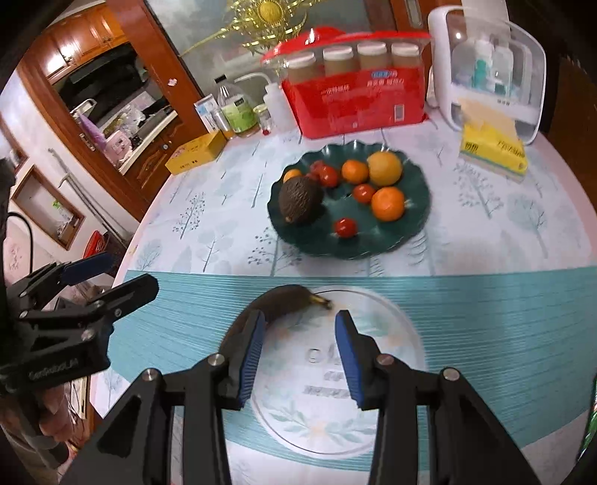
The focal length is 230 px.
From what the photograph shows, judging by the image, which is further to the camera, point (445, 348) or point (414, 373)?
point (445, 348)

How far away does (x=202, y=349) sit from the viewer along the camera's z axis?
0.28 meters

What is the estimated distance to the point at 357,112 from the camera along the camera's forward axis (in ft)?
1.24

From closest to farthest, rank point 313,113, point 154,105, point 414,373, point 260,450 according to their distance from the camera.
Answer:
point 414,373 → point 260,450 → point 313,113 → point 154,105

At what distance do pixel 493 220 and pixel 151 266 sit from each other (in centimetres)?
62.2

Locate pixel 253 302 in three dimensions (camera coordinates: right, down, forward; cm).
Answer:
(-5.4, 5.3, 25.9)

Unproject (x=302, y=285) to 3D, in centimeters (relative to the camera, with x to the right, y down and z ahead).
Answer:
(0.4, 3.7, 28.5)

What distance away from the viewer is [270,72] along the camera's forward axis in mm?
430

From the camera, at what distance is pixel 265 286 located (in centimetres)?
30.1

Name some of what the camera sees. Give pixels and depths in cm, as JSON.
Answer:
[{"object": "round printed mat", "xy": [311, 379], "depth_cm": 22.3}]

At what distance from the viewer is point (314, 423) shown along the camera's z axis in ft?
0.64

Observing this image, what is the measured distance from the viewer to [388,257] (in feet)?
0.88

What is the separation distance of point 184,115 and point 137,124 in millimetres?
1055

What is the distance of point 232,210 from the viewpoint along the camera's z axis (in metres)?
0.41

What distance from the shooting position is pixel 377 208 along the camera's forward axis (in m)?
0.28

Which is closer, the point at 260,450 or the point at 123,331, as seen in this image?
the point at 260,450

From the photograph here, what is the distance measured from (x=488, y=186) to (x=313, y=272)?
323 millimetres

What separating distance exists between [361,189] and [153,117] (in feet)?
5.76
